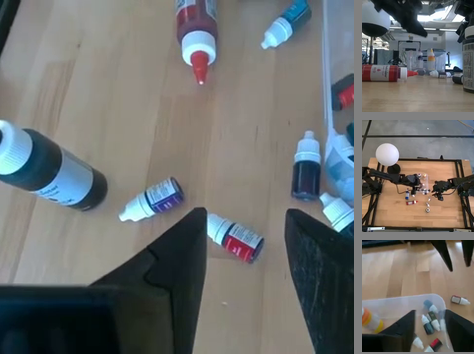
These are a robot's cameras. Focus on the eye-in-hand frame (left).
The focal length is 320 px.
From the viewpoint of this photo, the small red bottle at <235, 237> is 20 centimeters away.
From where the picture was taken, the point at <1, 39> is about 36 centimeters away.
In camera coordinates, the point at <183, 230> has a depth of 9 centimeters.
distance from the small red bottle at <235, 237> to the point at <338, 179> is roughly 8 centimeters
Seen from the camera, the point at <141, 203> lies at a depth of 23 centimeters.
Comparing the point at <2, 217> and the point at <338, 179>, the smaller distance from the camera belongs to the point at <338, 179>.
